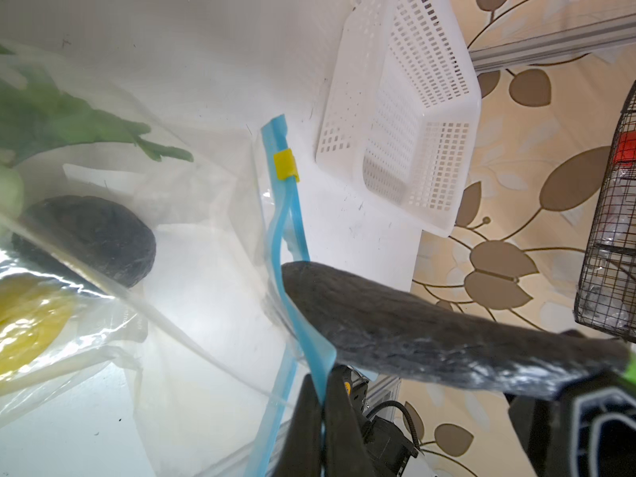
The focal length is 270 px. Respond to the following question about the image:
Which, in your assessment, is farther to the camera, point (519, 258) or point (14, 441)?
point (519, 258)

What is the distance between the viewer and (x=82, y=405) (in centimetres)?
22.7

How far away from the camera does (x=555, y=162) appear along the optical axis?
1.818 ft

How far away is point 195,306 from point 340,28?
0.376 m

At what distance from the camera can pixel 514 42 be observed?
0.579m

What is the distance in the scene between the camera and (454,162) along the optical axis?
51.4 centimetres

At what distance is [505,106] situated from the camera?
62.1 centimetres

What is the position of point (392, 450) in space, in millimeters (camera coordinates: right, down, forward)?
(116, 309, 410)

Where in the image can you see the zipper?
[285, 215]

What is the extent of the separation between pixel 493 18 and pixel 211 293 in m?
0.715

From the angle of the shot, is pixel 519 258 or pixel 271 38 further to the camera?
pixel 519 258

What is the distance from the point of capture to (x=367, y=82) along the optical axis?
0.272 meters

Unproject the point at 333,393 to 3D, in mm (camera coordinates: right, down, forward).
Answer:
(5, 44, 81)

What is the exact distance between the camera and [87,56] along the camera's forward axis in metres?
0.191

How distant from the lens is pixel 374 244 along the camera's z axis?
0.518m

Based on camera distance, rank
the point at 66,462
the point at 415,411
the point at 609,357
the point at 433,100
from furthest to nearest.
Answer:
the point at 415,411 → the point at 433,100 → the point at 66,462 → the point at 609,357

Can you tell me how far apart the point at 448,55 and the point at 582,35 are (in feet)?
1.156

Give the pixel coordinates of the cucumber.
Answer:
(438,334)

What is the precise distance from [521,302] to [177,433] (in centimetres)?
67.9
